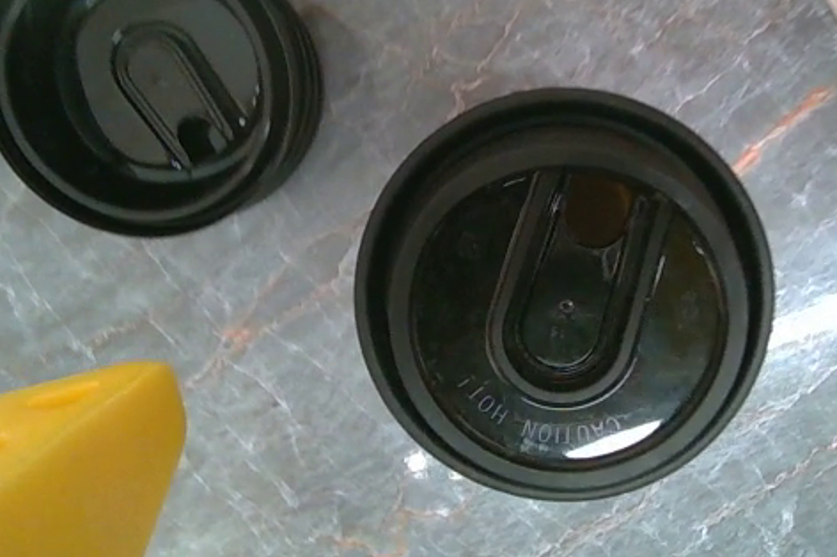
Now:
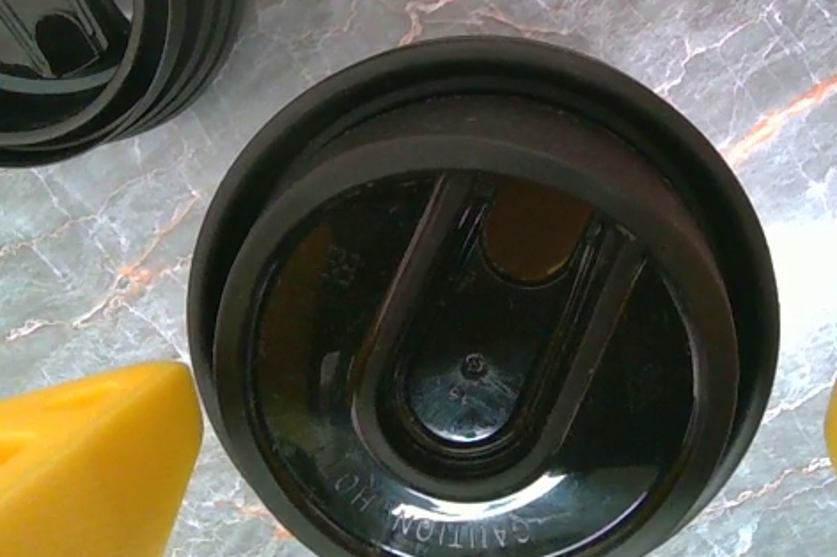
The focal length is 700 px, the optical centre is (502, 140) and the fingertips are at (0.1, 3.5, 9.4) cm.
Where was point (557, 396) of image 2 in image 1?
[627, 321]
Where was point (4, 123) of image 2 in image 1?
[152, 204]
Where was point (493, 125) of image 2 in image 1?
[566, 136]
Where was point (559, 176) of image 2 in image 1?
[616, 163]
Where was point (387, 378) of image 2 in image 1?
[507, 325]
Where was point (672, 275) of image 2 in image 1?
[695, 225]
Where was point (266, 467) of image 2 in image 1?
[430, 395]
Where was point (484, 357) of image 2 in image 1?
[572, 302]
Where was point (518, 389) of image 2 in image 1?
[599, 322]
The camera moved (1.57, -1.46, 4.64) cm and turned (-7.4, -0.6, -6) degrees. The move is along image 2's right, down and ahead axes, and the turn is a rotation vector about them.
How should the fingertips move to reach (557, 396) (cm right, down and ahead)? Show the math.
Match in image 1: (627, 321)
Lens distortion: small
With the camera's turn undone = (627, 321) rotated by (7.4, 0.6, 6) degrees = (617, 240)
Disparity in y = 240 − 396 = -156 px
Pixels from centre = 240 − 140 = 100 px
Depth = (focal length × move down − pixels from centre × move ahead) ÷ disparity = (700 × (-1.46) − 100 × 4.64) ÷ (-156) = (-1022 − 464) ÷ (-156) = -1486 ÷ (-156) = 9.5 cm
Right of the camera = (x − centre x) × depth ÷ focal length = (557 − 502) × 9.5 ÷ 700 = 0.7 cm
Down from the camera = (y − centre y) × depth ÷ focal length = (396 − 140) × 9.5 ÷ 700 = 3.5 cm
From the fingertips = (right, down, depth) − fingertips = (0.7, 3.5, 9.5) − (0.1, 3.5, 9.4) = (0.6, 0.0, 0.1) cm
Between the fingers? yes
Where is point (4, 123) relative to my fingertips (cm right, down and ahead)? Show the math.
Match in image 1: (152, 204)
Lens distortion: small
With the camera's turn undone = (152, 204) rotated by (7.4, 0.6, 6) degrees = (161, 77)
Disparity in x = 161 − 4 = 157 px
Pixels from centre = 161 − 502 = -341 px
Depth = (focal length × move right − pixels from centre × move ahead) ÷ disparity = (700 × 1.57 − (-341) × 4.64) ÷ 157 = (1099 − (-1582.24)) ÷ 157 = 2681.24 ÷ 157 = 17.1 cm
Right of the camera = (x − centre x) × depth ÷ focal length = (4 − 502) × 17.1 ÷ 700 = -12.2 cm
Down from the camera = (y − centre y) × depth ÷ focal length = (123 − 140) × 17.1 ÷ 700 = -0.4 cm
From the fingertips = (right, down, depth) − fingertips = (-12.2, -0.4, 17.1) − (0.1, 3.5, 9.4) = (-12.3, -3.9, 7.7) cm
Between the fingers? no
